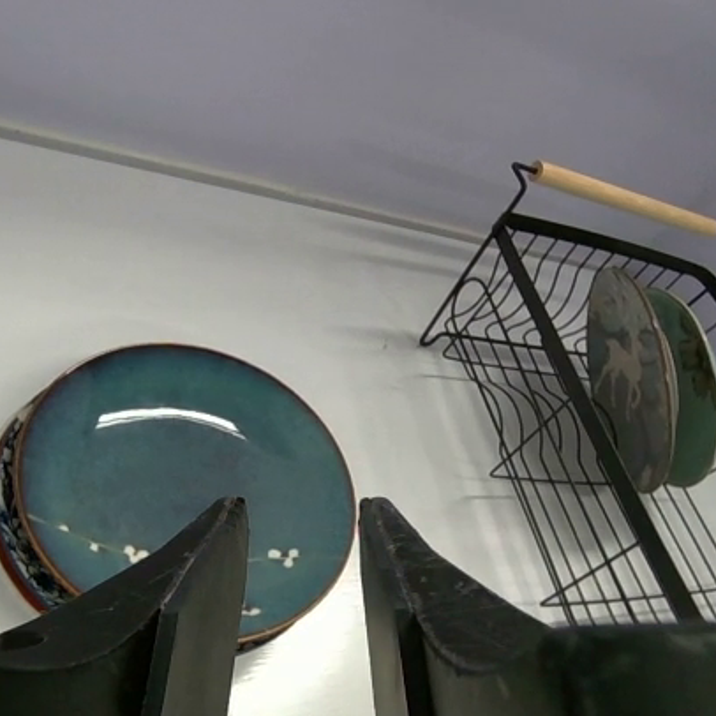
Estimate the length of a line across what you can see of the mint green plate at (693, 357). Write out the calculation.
True span ≈ 15.5 cm
Opposite edges: (679, 298), (700, 481)
Span in pixels = √((700 - 679)² + (481 - 298)²) = 184 px
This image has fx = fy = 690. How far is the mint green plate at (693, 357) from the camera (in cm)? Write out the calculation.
Distance from the camera = focal length × true span / span in pixels = 690 × 15.5 / 184 = 58.1 cm
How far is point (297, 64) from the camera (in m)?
0.643
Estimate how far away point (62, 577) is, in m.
0.357
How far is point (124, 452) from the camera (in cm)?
43.7
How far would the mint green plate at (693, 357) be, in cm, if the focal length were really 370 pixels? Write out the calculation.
Distance from the camera = focal length × true span / span in pixels = 370 × 15.5 / 184 = 31.2 cm
